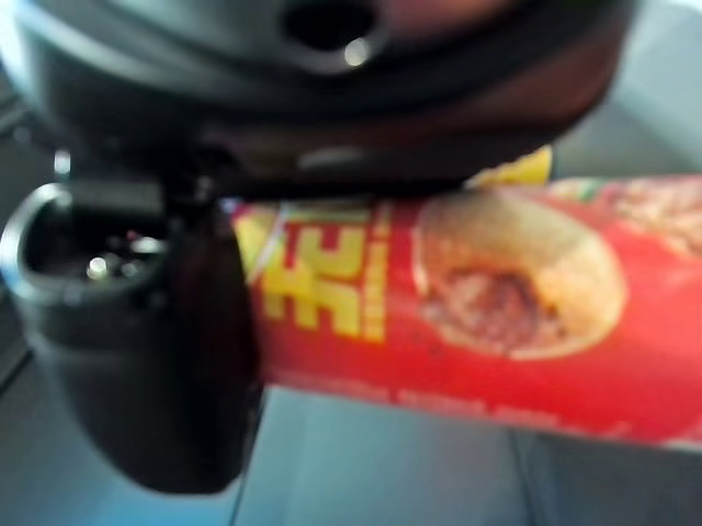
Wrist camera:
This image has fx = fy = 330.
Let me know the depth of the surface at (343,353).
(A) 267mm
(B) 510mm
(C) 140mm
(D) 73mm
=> D
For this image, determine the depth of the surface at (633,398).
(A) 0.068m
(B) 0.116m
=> A
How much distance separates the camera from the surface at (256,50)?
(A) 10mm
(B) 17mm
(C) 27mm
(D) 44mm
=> D
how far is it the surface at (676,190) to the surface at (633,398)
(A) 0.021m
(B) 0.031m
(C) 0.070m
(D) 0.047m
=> D
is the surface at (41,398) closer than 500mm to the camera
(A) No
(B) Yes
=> B
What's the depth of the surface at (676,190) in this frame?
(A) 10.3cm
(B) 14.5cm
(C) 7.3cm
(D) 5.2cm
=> C
